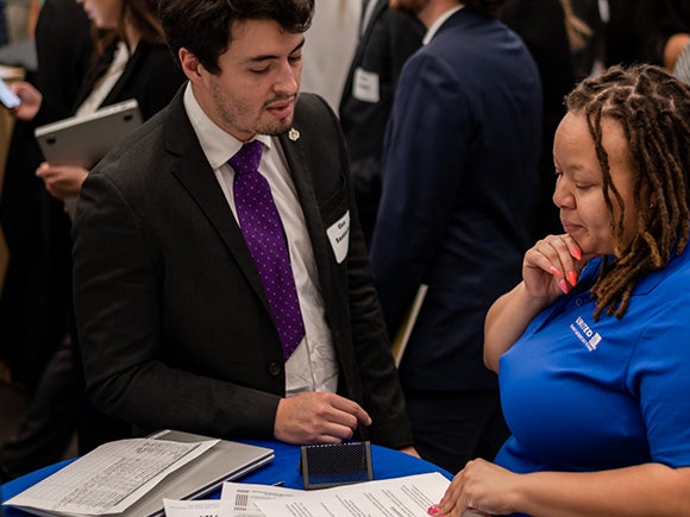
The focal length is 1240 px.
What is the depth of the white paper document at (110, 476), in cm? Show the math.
Opposite edges: (3, 504), (217, 440)
Actual span ≈ 36.9 cm
Apparent span = √((217 − 3)² + (504 − 440)²) = 223 px
Distance = focal length × actual span / apparent span = 1240 × 36.9 / 223 = 205.2 cm
